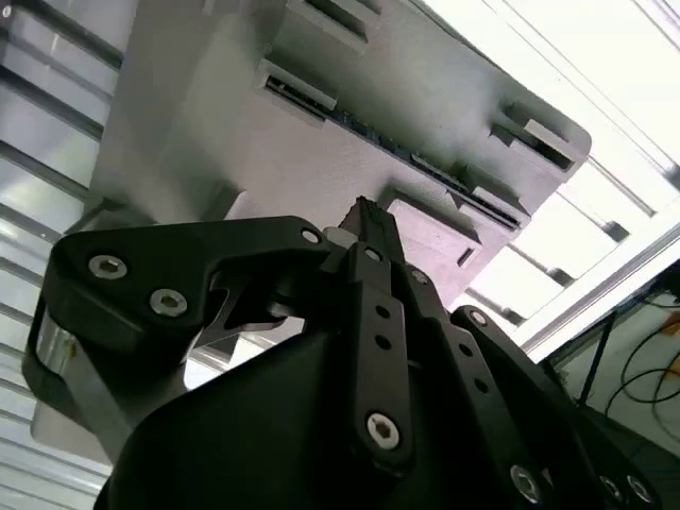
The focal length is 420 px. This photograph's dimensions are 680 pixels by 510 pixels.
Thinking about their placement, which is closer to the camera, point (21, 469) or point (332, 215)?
point (332, 215)

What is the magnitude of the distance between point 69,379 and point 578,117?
22.8cm

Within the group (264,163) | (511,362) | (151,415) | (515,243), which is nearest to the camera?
(151,415)

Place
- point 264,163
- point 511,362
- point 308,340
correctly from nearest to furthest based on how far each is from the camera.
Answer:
point 308,340 < point 511,362 < point 264,163

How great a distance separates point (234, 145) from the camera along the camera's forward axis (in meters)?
0.211

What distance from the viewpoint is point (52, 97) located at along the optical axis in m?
0.208

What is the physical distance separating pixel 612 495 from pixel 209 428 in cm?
7.4

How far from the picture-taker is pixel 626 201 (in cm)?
22.6

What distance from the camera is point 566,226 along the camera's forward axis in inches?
9.28

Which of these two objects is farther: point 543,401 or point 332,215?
point 332,215

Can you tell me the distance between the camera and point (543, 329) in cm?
27.7

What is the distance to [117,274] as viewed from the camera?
0.076 metres

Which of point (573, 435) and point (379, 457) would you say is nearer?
point (379, 457)

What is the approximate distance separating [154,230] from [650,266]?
27.4cm

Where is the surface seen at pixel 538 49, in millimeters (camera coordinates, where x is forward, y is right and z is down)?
(188, 90, -91)

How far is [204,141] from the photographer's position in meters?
0.210

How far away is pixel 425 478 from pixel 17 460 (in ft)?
1.508

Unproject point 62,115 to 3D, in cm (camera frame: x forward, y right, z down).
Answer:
(21.3, -14.2, -7.0)

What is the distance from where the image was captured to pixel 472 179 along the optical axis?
201 mm

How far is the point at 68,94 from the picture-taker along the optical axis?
20.7 centimetres

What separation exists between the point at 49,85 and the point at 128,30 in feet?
0.171

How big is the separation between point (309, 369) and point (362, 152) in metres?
0.150

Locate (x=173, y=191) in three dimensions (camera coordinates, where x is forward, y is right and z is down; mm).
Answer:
(226, -89, -32)
